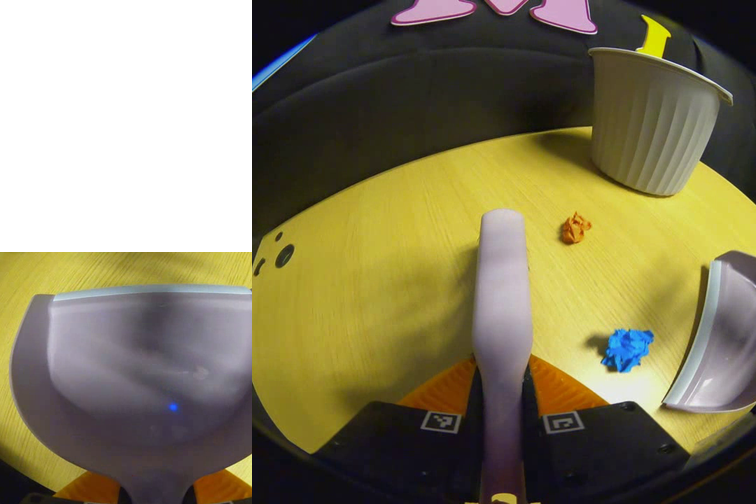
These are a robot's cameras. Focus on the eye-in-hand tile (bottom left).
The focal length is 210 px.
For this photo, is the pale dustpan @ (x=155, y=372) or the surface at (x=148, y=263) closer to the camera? the pale dustpan @ (x=155, y=372)
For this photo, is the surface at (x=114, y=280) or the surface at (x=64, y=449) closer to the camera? the surface at (x=64, y=449)
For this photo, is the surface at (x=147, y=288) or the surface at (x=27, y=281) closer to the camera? the surface at (x=147, y=288)
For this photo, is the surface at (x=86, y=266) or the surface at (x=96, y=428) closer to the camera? the surface at (x=96, y=428)
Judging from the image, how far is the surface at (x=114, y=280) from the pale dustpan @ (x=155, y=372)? 120 mm
